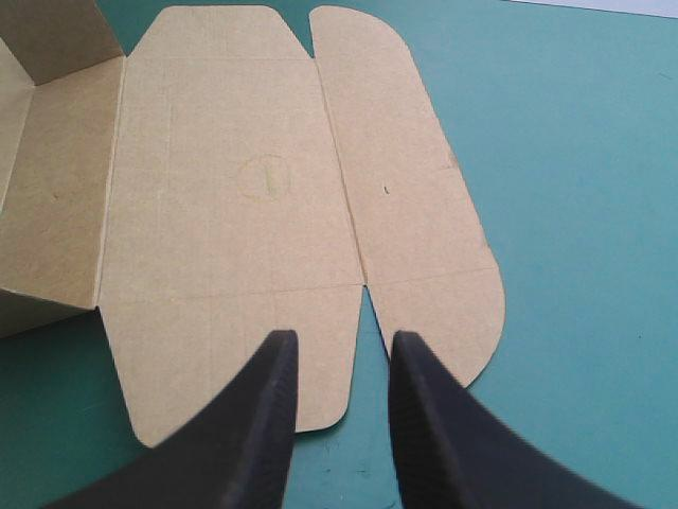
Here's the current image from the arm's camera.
**Question:** What's the camera depth reading for pixel (411, 176)? (in centimeters) Leave out the unit.
**Answer:** 44.3

**Question:** What's the camera depth reading for pixel (38, 133)? (in centimeters) Leave out the unit.
**Answer:** 46.1

**Question:** What's the camera depth reading for pixel (58, 21)? (in centimeters) Leave out the unit.
**Answer:** 47.0

